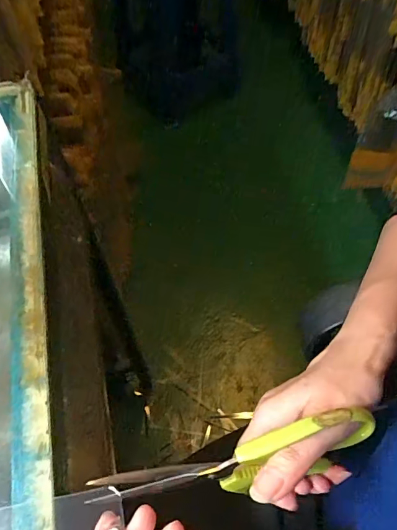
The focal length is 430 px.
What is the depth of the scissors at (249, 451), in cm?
24.7
